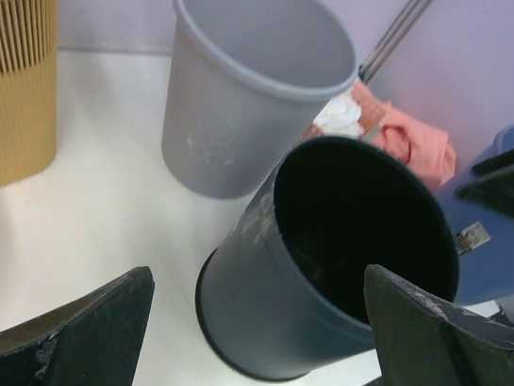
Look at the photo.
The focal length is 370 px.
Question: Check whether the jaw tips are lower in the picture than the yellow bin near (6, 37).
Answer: Yes.

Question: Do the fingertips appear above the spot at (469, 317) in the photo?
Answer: Yes.

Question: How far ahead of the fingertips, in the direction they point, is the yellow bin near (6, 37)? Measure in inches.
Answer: Approximately 10.1 inches.

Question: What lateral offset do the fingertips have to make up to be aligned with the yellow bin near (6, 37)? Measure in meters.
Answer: That's 0.224 meters to the left.

